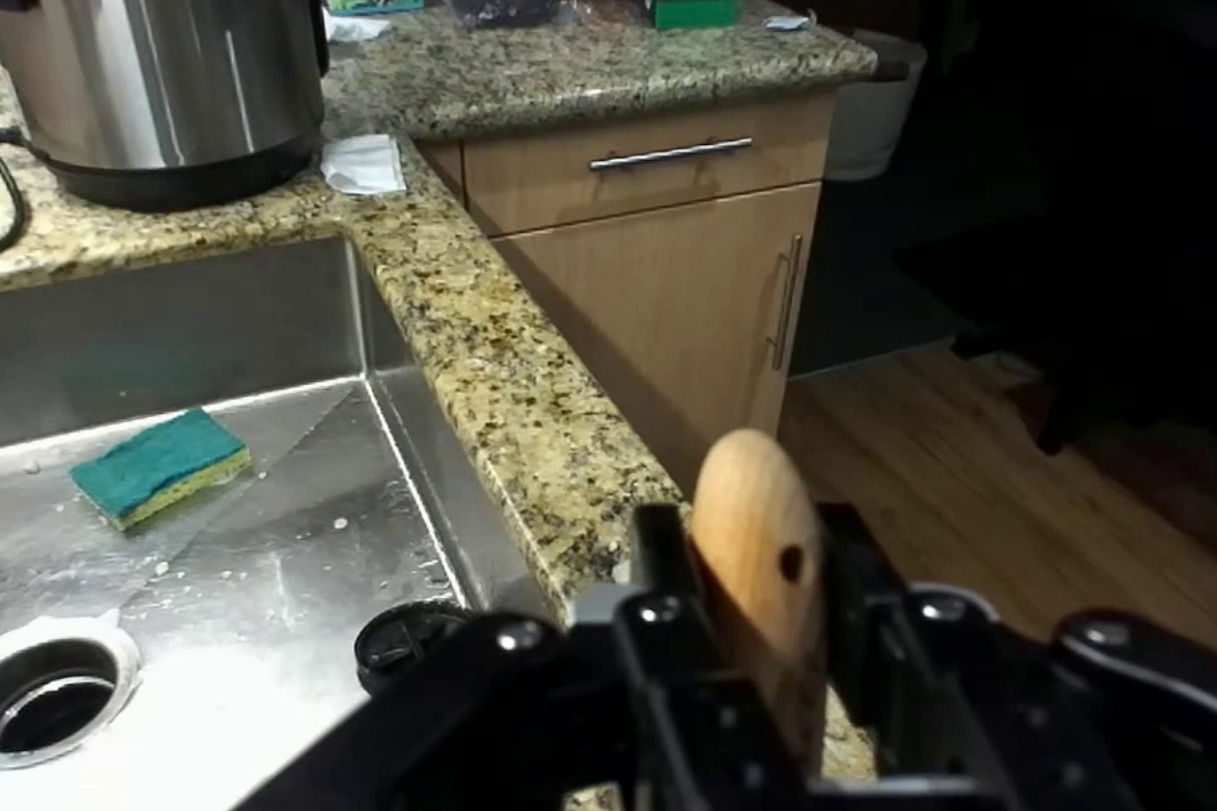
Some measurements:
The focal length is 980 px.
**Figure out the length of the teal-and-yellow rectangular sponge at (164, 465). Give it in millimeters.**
The actual length of the teal-and-yellow rectangular sponge at (164, 465) is close to 112 mm.

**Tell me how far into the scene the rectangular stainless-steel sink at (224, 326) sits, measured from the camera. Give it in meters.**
The camera is separated from the rectangular stainless-steel sink at (224, 326) by 0.786 m.

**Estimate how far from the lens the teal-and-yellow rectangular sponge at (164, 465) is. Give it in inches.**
The camera is separated from the teal-and-yellow rectangular sponge at (164, 465) by 29.2 in.

